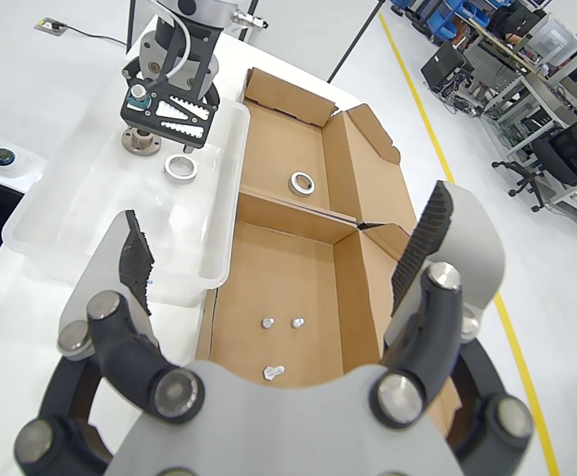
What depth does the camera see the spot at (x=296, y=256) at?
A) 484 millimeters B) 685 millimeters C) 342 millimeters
A
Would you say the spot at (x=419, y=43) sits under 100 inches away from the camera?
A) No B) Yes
A
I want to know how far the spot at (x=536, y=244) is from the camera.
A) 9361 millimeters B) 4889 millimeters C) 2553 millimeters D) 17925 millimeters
C
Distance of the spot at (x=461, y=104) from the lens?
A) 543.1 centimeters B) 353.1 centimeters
B
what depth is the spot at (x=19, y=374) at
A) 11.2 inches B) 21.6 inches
A
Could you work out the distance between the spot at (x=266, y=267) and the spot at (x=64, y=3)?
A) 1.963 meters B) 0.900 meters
A
